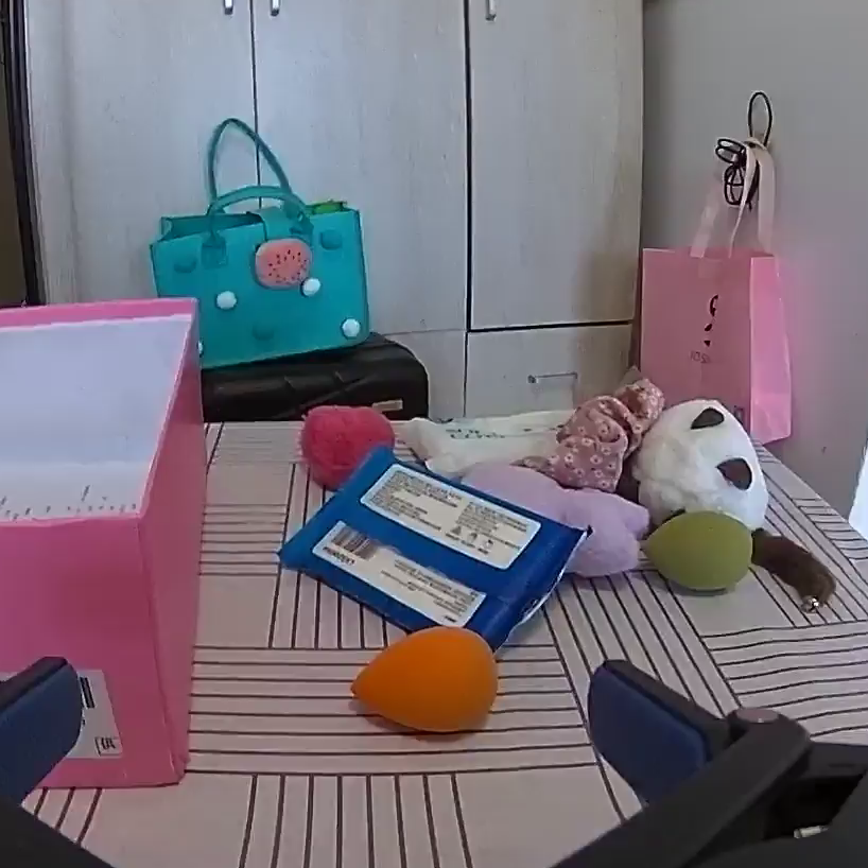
Looking at the picture, what's the actual width of the orange egg-shaped sponge (metres)? Use a full sentence.
Side to side, the width of the orange egg-shaped sponge is about 0.052 m.
depth of the orange egg-shaped sponge
Give it in metres. Use a full sentence.
The estimated depth of the orange egg-shaped sponge from the camera is 0.278 m.
